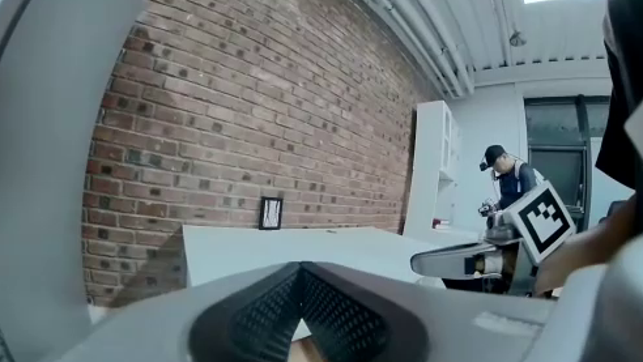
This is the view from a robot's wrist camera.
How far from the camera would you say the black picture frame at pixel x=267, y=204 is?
About 88.8 cm.
